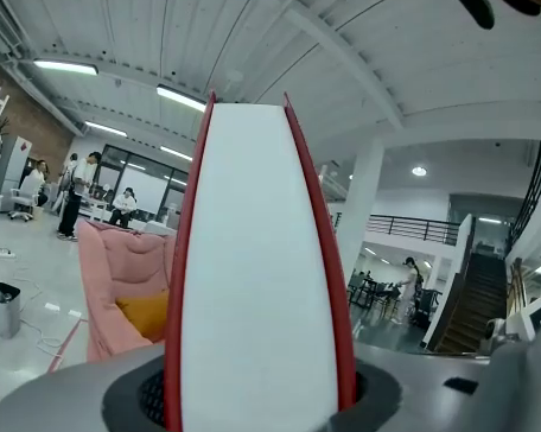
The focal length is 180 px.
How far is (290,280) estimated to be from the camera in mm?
62

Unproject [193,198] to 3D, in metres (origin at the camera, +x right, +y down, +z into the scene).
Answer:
(-0.035, -0.009, 0.078)

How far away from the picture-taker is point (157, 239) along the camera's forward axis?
0.815 meters

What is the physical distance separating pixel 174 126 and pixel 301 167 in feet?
15.645

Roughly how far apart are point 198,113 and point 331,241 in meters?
3.879

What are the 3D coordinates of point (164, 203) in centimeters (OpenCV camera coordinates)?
(-310.4, -45.9, 479.0)

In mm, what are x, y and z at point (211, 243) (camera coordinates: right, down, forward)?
(-23, 11, 67)

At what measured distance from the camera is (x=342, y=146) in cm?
277.4

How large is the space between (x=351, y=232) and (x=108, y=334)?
2.118m

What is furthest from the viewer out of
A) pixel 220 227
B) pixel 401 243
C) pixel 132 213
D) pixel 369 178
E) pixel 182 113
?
pixel 401 243

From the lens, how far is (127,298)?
0.470m

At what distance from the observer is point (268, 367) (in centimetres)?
4.5

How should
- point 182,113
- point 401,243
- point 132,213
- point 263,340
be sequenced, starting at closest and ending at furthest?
point 263,340 < point 182,113 < point 132,213 < point 401,243

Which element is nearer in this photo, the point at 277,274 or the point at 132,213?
the point at 277,274

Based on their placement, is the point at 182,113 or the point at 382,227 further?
the point at 382,227

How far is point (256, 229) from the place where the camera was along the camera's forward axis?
0.237 feet

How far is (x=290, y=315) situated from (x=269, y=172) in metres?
0.066

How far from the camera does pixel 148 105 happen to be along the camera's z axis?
2996mm

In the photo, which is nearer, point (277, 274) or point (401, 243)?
point (277, 274)

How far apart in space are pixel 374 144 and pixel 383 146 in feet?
0.591

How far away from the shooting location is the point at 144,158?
181.80 inches

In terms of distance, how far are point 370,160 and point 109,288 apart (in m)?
2.553

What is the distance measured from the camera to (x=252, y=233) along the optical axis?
0.071m
